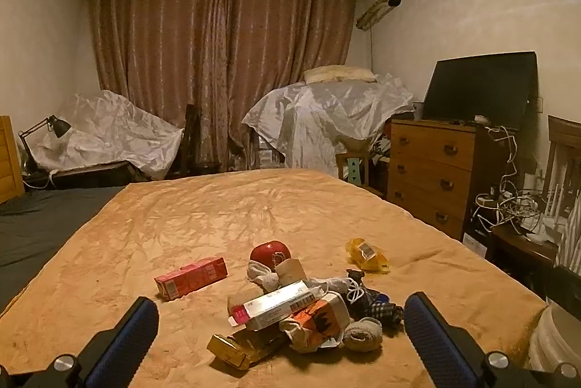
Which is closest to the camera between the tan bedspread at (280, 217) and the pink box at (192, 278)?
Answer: pink box
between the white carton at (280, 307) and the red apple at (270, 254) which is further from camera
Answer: red apple
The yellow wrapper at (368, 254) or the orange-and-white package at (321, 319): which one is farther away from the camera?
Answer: yellow wrapper
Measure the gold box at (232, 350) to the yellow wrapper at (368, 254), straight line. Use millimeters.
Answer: 341
